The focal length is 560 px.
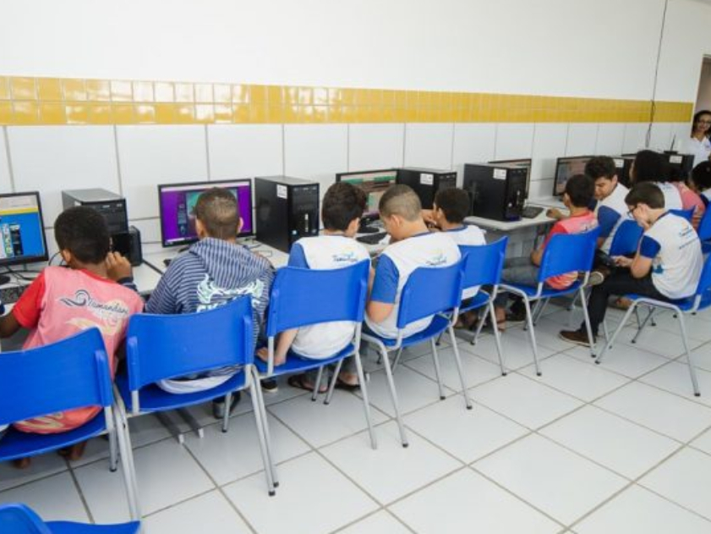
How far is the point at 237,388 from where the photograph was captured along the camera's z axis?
6.45 feet

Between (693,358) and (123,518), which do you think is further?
(693,358)

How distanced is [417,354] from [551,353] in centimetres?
80

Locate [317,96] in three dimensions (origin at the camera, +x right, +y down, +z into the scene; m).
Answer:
(-0.24, -1.04, 3.39)

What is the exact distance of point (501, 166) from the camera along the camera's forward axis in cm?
395

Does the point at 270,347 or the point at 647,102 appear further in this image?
the point at 647,102

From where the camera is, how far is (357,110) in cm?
360

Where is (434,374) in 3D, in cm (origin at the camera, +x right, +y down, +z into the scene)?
(43, 58, 307)

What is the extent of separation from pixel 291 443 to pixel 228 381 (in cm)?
53

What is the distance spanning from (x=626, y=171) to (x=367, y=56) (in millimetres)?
2943

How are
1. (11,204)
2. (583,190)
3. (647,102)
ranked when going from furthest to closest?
(647,102)
(583,190)
(11,204)

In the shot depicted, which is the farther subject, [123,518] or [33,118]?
[33,118]

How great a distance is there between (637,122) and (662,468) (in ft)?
14.7

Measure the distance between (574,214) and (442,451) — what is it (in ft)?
5.58

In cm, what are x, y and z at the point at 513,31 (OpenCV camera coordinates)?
(121, -182, 440)

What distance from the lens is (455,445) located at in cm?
239

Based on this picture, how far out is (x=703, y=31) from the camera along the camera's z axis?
613 cm

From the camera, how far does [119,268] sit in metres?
2.19

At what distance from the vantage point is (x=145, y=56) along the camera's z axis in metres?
2.70

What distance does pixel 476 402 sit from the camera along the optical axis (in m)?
2.77

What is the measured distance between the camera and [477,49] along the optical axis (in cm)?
419

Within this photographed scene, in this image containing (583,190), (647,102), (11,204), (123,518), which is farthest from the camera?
(647,102)

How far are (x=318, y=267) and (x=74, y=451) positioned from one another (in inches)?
48.5
